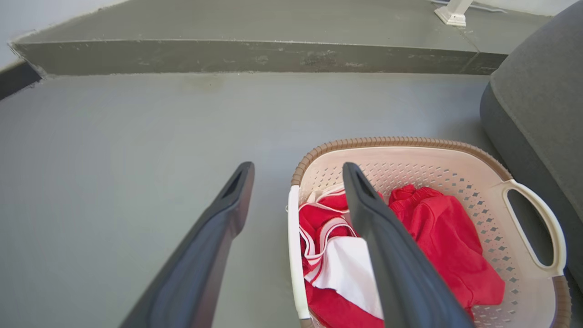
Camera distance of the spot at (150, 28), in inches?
16.5 inches
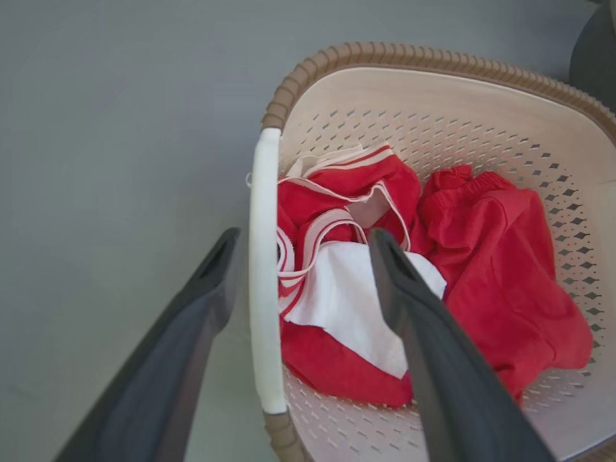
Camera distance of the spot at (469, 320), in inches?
8.4 inches
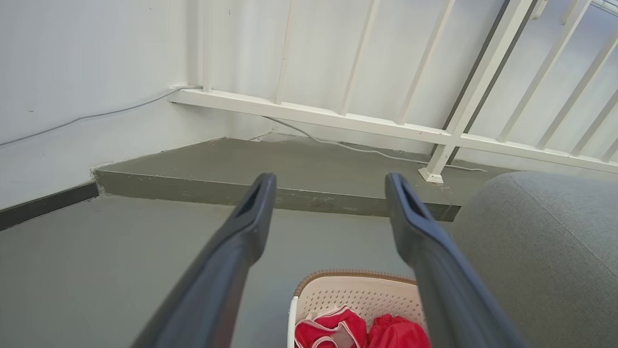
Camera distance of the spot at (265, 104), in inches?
29.0 inches
